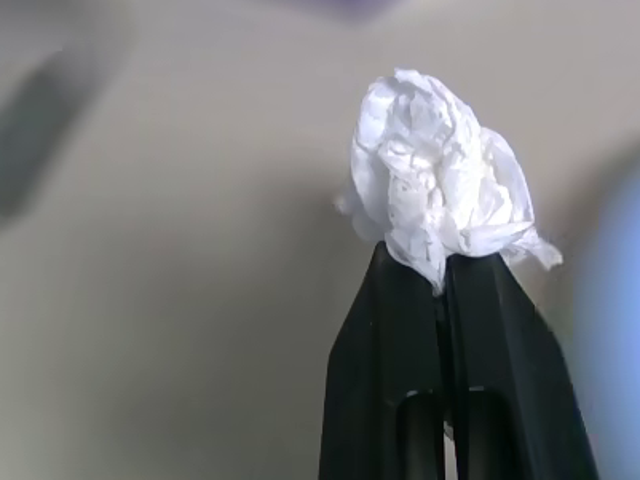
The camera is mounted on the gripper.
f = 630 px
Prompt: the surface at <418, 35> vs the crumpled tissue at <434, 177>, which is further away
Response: Looks like the surface at <418, 35>.

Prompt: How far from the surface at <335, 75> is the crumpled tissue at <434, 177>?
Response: 11.1 cm

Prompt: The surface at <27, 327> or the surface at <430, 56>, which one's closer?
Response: The surface at <27, 327>, I think.

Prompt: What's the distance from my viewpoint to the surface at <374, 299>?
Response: Somewhere near 10.2 cm.

